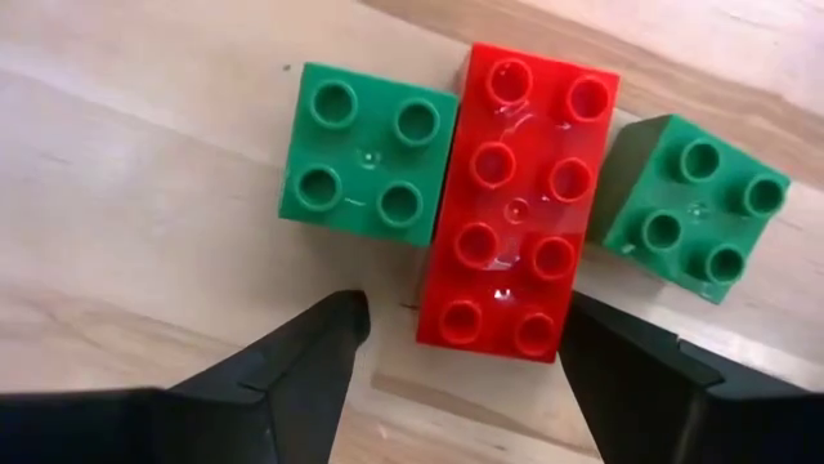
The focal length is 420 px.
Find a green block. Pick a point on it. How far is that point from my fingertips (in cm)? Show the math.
Where the fingertips would meet: pixel (460, 303), depth ≈ 10.9 cm
Green block: pixel (688, 197), depth ≈ 9.0 cm
Ahead = object depth - fingertip depth = 9.0 - 10.9 = -1.9 cm
Right of the fingertips ≈ 4.8 cm
Down from the fingertips ≈ -2.6 cm
Total distance = sqrt(ahead^2 + right^2 + down^2) = sqrt((-1.9)^2 + 4.8^2 + (-2.6)^2) = 5.8 cm
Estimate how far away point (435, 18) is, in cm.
9.8
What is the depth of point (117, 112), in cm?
9.5
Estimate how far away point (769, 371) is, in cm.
11.4
